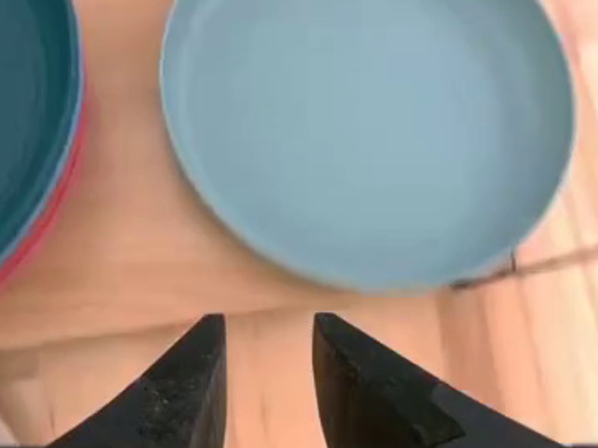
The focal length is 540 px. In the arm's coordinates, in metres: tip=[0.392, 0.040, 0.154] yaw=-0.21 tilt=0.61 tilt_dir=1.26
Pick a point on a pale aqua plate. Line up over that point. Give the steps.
Pale aqua plate: pixel (369, 108)
Going straight down, the gripper lands at: (222, 359)
Offset right in the image: about 0.066 m
Offset up in the image: about 0.114 m
Image right, in the arm's axes = (cos(yaw), sin(yaw)) = (cos(-0.21), sin(-0.21)) = (0.978, -0.208)
Image up, in the arm's axes = (-sin(yaw), cos(yaw)) = (0.208, 0.978)
Move = offset right * image right + offset up * image up = 0.066 * (0.978, -0.208) + 0.114 * (0.208, 0.978) = (0.088, 0.098) m
Goal = tip + move = (0.392, 0.040) + (0.088, 0.098) = (0.480, 0.138) m
Distance to move = sqrt(0.088^2 + 0.098^2) = 0.132 m
Lined up already (within 0.02 m)? 0.132 >= 0.02, so no
